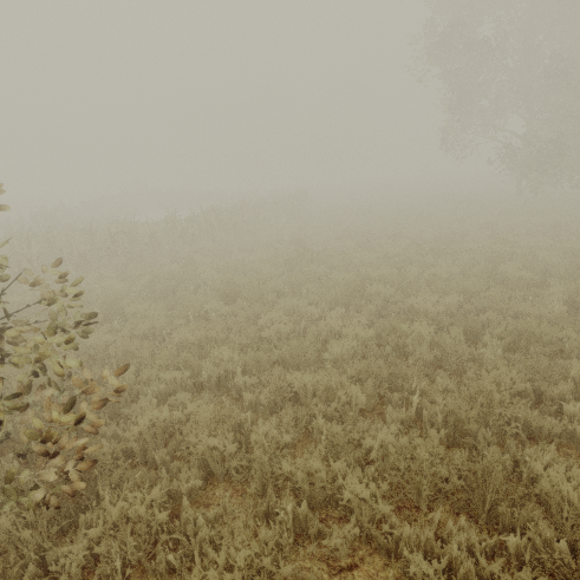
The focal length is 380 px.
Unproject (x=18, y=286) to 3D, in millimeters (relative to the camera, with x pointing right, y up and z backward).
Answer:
(-8548, 142, -12543)

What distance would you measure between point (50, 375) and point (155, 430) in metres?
2.41

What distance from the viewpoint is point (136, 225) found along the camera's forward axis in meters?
16.3

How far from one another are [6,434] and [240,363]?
315 cm

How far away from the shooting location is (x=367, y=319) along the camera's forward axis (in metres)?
8.02

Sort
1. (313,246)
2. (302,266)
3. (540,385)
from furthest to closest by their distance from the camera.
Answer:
(313,246)
(302,266)
(540,385)

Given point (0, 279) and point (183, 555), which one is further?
point (0, 279)

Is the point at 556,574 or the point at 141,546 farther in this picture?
the point at 141,546

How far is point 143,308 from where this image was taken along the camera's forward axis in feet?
30.8

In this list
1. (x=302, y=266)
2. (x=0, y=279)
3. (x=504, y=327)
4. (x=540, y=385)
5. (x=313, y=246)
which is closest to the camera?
(x=0, y=279)

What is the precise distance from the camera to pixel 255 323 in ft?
27.4

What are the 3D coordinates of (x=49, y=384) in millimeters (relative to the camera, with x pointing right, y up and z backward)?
(-2722, -1064, -4523)

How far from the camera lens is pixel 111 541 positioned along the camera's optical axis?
3513 mm

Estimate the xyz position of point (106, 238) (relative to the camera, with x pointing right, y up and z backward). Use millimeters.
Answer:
(-7589, 2206, -16249)

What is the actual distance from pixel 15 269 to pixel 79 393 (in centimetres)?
1175

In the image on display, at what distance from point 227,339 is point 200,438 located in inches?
136

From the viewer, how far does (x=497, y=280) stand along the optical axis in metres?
9.76

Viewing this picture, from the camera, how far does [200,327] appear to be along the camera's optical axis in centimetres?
748

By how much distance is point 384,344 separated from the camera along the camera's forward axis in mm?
6878

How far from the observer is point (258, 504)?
12.4 ft

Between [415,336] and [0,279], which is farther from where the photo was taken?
[415,336]
